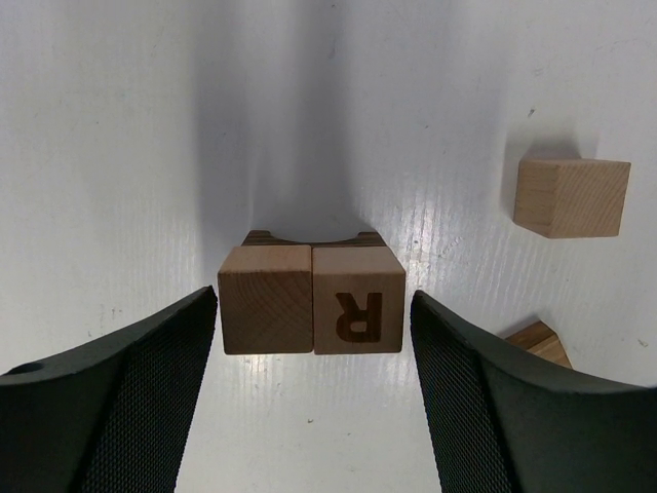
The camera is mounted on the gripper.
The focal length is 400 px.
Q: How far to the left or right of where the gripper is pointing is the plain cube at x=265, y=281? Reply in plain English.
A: Roughly 1.4 centimeters to the left for the plain cube at x=265, y=281.
